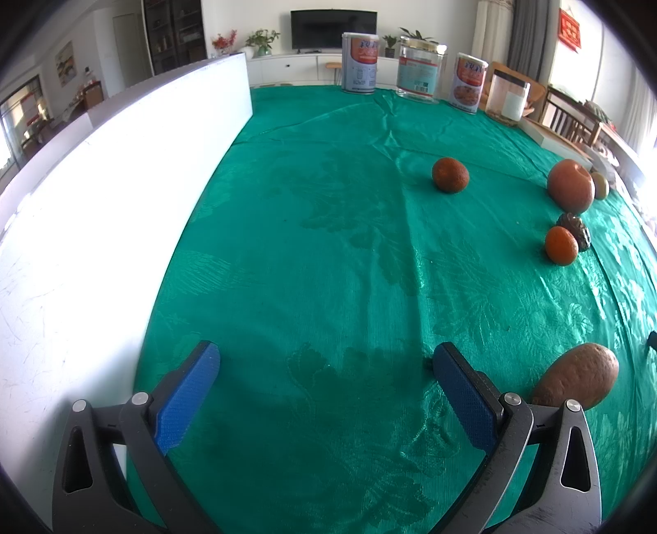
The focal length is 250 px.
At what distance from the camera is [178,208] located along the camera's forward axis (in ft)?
0.504

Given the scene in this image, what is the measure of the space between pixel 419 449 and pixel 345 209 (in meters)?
0.150

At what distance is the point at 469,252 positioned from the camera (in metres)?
0.150

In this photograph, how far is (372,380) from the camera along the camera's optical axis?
0.105 metres

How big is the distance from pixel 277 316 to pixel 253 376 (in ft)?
0.109

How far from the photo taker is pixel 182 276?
0.139 metres

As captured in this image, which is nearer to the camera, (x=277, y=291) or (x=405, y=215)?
(x=277, y=291)

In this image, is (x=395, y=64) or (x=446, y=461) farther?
(x=395, y=64)

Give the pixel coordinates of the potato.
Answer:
(577, 376)

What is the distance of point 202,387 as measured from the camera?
0.294 feet

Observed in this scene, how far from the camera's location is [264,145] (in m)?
0.236

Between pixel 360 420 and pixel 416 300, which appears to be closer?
pixel 360 420

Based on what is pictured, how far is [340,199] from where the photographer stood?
0.179 metres

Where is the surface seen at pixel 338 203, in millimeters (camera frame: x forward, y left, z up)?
(175, -9, 48)

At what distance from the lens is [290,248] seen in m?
0.151

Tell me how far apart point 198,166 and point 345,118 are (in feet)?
0.655

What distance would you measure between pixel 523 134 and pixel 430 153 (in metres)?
0.363

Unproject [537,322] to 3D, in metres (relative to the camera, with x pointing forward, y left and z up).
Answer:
(0.117, -0.135, -0.032)
